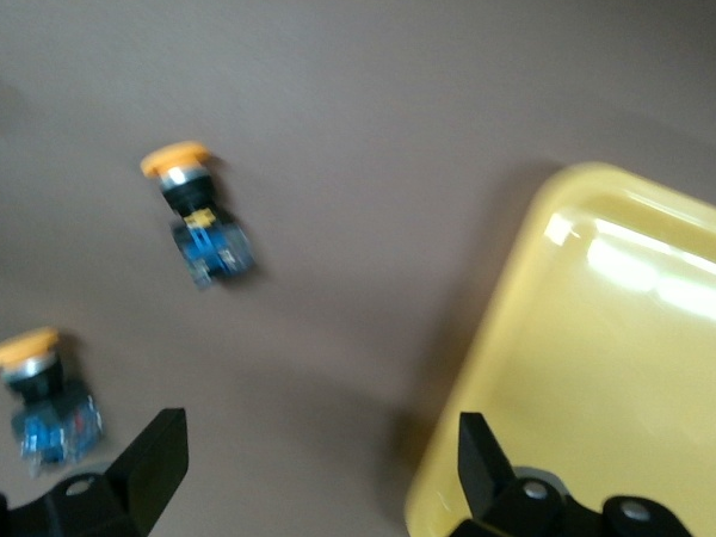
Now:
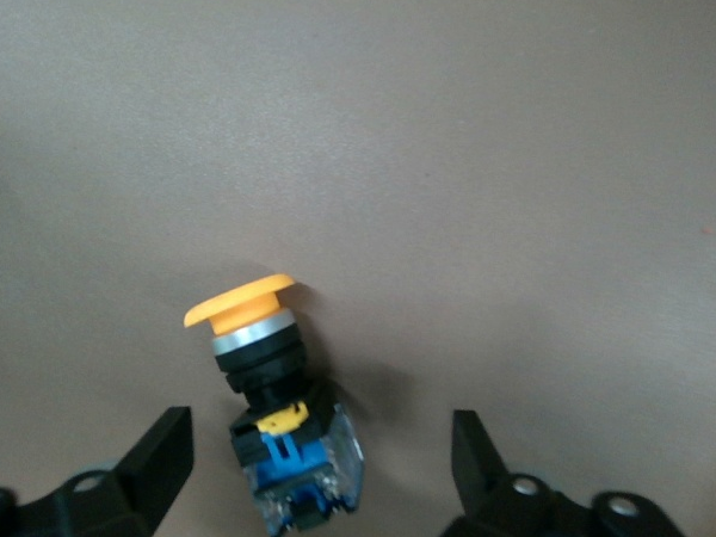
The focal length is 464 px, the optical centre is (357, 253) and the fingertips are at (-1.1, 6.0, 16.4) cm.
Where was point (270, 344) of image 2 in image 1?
[194, 185]
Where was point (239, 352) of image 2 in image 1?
[175, 189]
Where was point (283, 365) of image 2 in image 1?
[201, 197]
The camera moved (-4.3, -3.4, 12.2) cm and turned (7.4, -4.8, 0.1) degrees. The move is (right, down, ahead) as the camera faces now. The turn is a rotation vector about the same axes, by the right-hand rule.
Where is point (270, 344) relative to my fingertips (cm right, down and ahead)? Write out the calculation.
Match in image 1: (194, 185)
Lens distortion: small
Corrected for the turn = (194, 185) rotated by (-7.4, 4.8, -0.1) degrees = (238, 247)
Parallax in y = 247 - 344 = -97 px
Pixels from centre = 247 - 253 = -6 px
Depth = (focal length * move down - pixels from centre * move ahead) / parallax = (464 * (-3.4) - (-6) * 12.2) / (-97) = (-1577.6 - (-73.2)) / (-97) = -1504.4 / (-97) = 15.5 cm
Right of the camera = (x - centre x) * depth / focal length = (270 - 357) * 15.5 / 464 = -2.9 cm
Down from the camera = (y - centre y) * depth / focal length = (344 - 253) * 15.5 / 464 = 3.0 cm
From the fingertips = (right, down, depth) - fingertips = (-2.9, 3.0, 15.5) - (-1.1, 6.0, 16.4) = (-1.8, -3.0, -0.9) cm
Would the fingertips close on that exact spot? no
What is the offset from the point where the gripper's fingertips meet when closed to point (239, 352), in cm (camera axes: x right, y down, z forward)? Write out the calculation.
Match in image 1: (175, 189)
Lens distortion: small
Corrected for the turn = (175, 189) rotated by (-7.4, 4.8, -0.1) degrees = (220, 251)
Parallax in y = 251 - 352 = -101 px
Pixels from centre = 251 - 253 = -2 px
Depth = (focal length * move down - pixels from centre * move ahead) / parallax = (464 * (-3.4) - (-2) * 12.2) / (-101) = (-1577.6 - (-24.4)) / (-101) = -1553.2 / (-101) = 15.4 cm
Right of the camera = (x - centre x) * depth / focal length = (239 - 357) * 15.4 / 464 = -3.9 cm
Down from the camera = (y - centre y) * depth / focal length = (352 - 253) * 15.4 / 464 = 3.3 cm
From the fingertips = (right, down, depth) - fingertips = (-3.9, 3.3, 15.4) - (-1.1, 6.0, 16.4) = (-2.8, -2.7, -1.0) cm
Would the fingertips close on that exact spot? no
